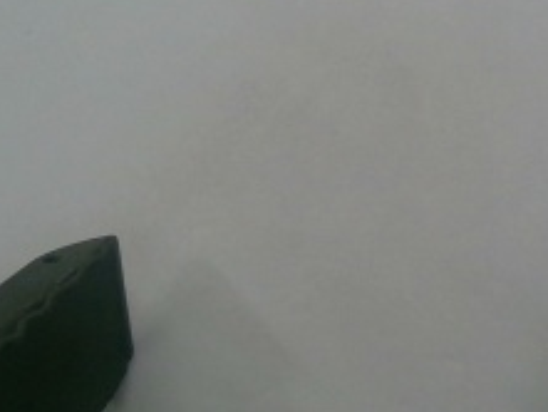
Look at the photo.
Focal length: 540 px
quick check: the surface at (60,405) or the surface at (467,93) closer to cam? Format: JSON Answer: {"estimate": "surface at (60,405)"}
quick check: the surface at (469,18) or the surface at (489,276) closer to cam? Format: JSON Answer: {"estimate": "surface at (489,276)"}
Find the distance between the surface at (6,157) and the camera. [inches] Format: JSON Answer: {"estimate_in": 5}
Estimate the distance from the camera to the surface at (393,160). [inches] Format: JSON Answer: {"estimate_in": 4}
